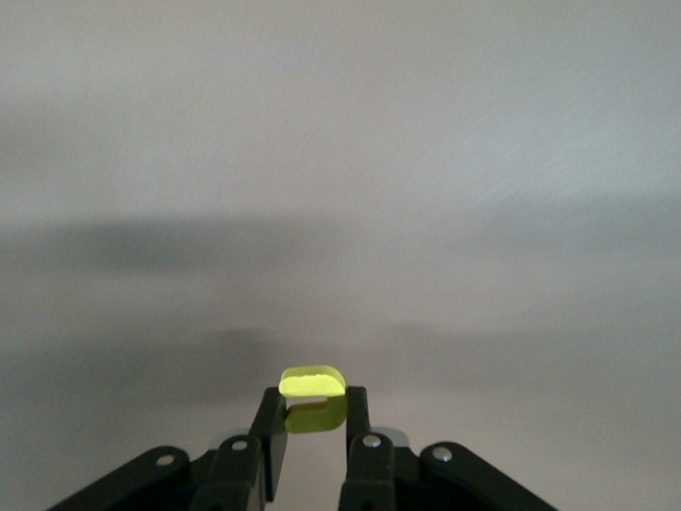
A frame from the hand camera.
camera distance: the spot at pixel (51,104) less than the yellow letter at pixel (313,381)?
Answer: no
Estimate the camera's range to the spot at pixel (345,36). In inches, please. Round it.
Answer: Roughly 9 in.
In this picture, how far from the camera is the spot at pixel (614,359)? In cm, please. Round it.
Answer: It's 23 cm away.
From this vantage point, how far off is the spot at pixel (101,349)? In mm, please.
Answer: The camera is 244 mm from the spot at pixel (101,349).
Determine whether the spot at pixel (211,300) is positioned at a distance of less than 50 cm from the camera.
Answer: yes
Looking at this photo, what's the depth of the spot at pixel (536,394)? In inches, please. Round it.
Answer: Around 9 in.
